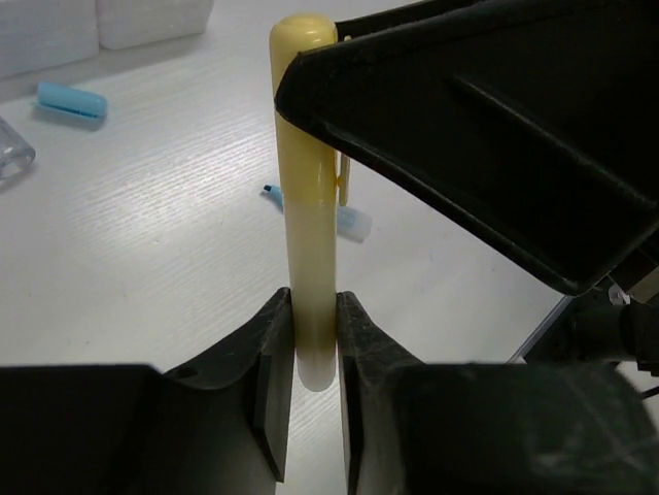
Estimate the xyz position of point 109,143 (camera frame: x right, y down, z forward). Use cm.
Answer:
(-16.5, -8.1, 29.5)

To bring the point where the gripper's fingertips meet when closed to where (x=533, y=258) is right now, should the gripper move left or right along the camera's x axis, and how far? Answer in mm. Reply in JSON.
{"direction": "right", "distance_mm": 50}

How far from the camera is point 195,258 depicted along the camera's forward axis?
30.7cm

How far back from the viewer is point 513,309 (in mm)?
443

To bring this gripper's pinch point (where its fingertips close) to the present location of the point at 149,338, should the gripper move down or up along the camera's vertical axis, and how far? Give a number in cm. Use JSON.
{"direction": "down", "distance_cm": 4.4}

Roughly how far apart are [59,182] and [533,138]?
0.995ft

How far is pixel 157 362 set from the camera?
0.282 meters

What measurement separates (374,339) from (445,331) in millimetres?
324

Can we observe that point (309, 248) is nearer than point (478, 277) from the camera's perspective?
Yes

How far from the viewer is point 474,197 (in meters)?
0.089

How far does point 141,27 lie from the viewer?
0.297 meters

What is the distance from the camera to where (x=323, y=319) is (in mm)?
110

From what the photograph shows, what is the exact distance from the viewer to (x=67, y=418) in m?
0.032

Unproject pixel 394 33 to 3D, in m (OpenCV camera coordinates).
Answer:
(0.012, -0.043, 0.078)

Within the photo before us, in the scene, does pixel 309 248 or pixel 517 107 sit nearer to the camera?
pixel 517 107

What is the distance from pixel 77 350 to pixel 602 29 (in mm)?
308

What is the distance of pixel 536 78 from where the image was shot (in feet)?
0.261

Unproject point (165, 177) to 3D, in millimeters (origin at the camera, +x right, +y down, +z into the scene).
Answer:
(-128, -58, 308)

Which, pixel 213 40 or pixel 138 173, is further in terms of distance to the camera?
pixel 213 40

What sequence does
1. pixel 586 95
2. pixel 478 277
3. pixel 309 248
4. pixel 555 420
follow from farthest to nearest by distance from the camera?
1. pixel 478 277
2. pixel 309 248
3. pixel 586 95
4. pixel 555 420

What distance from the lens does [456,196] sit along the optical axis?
0.294ft

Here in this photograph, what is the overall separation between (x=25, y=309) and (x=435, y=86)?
0.943 feet

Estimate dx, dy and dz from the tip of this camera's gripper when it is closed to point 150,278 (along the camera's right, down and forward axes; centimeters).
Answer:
(-12.6, 0.2, 14.1)

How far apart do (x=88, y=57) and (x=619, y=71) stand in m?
0.342

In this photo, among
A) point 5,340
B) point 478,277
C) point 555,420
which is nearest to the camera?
point 555,420

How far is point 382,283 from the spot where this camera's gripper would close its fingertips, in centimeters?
23.2

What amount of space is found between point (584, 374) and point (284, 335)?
70mm
